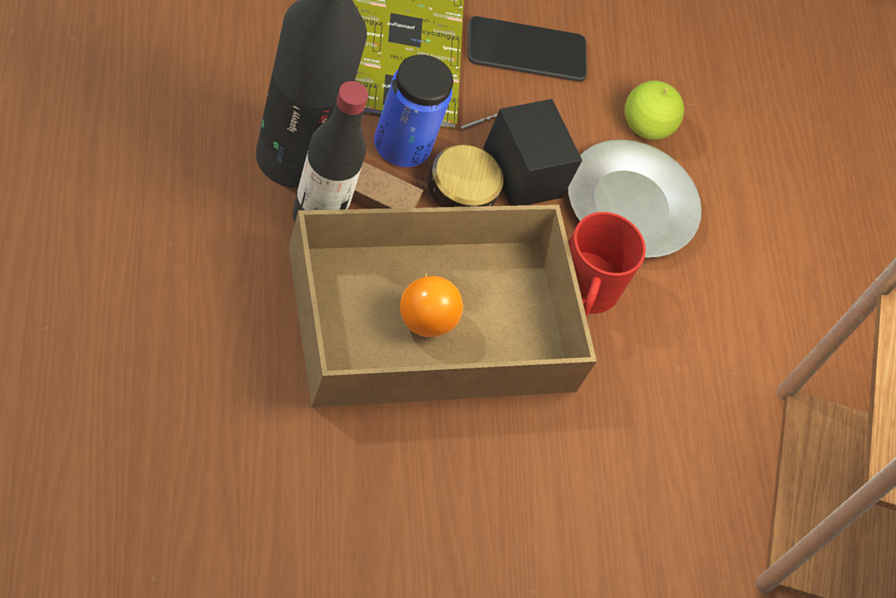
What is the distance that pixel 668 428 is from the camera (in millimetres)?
1737

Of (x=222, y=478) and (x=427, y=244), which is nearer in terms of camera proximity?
(x=222, y=478)

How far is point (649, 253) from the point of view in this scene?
1833mm

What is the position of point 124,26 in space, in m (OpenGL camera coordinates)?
(-0.383, 0.323, -1.843)

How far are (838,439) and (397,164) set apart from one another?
597mm

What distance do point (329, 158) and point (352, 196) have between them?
0.494 ft

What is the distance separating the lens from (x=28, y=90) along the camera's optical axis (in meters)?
1.767

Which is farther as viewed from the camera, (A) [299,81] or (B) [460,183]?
(B) [460,183]

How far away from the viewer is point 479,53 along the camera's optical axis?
193.6 centimetres

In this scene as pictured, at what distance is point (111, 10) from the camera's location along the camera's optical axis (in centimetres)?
185.0

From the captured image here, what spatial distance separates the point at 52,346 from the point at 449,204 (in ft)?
1.568

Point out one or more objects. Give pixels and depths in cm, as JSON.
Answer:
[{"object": "box", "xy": [533, 153], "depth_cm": 178.4}, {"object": "plate", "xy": [638, 192], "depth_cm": 188.9}]

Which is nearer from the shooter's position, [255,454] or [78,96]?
[255,454]

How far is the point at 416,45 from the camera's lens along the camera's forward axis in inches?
75.46

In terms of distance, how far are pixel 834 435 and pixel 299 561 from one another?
0.634m

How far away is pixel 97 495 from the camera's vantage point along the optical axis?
154.8cm

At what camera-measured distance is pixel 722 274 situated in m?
1.862

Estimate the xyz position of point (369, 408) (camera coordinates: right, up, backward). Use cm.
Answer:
(-8.4, -11.7, -166.5)
